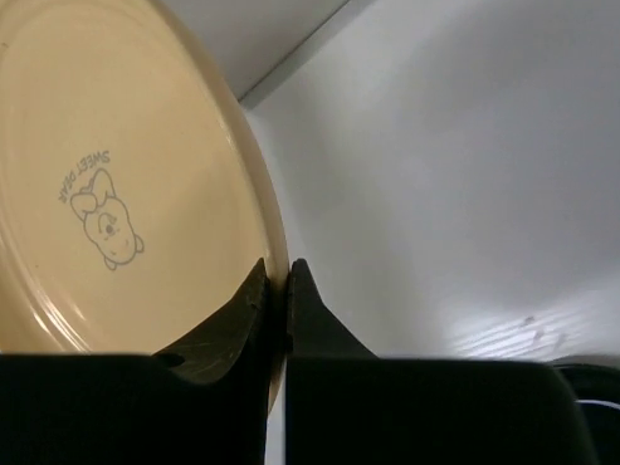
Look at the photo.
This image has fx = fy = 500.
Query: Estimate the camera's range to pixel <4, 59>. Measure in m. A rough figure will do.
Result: 0.19 m
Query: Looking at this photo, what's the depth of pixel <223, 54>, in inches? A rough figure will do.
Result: 18 in
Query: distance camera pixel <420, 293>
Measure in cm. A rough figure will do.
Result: 39 cm
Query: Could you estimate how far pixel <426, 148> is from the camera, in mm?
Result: 384 mm
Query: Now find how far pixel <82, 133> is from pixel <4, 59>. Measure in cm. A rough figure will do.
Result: 5 cm
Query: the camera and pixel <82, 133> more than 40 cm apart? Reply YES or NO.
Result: NO
